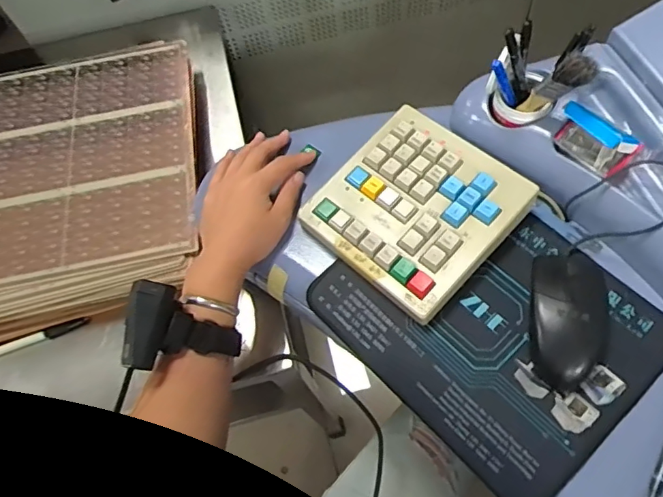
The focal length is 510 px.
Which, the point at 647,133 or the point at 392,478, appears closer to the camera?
the point at 647,133

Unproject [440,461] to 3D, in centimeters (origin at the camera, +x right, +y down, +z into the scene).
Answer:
(13.3, 26.0, 62.3)

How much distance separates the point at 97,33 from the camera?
829 mm

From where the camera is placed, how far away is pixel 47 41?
2.633ft

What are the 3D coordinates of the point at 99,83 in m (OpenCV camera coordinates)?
(-0.312, -0.223, 0.709)

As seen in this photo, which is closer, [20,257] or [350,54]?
[20,257]

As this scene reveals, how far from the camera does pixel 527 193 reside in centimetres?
44.4

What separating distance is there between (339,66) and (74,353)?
706 mm

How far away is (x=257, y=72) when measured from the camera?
3.203 ft

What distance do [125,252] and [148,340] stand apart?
0.638ft

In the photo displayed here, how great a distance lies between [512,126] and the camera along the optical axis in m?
0.483

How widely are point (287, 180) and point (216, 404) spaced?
0.221 metres

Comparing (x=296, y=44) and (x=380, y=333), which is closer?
(x=380, y=333)

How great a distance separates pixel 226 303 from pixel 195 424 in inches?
4.19

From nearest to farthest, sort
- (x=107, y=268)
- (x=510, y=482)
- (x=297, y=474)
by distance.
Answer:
1. (x=510, y=482)
2. (x=107, y=268)
3. (x=297, y=474)

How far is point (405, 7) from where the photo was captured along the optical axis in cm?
92.3

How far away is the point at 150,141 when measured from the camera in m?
0.650

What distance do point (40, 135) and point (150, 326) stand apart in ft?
1.266

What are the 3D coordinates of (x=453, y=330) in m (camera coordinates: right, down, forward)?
(0.105, 0.070, 0.437)

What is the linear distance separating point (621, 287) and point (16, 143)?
2.325 ft

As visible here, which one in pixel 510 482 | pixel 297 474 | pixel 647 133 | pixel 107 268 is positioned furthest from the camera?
pixel 297 474

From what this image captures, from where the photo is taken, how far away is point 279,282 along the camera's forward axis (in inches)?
19.43

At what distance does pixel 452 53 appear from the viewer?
1.030 m
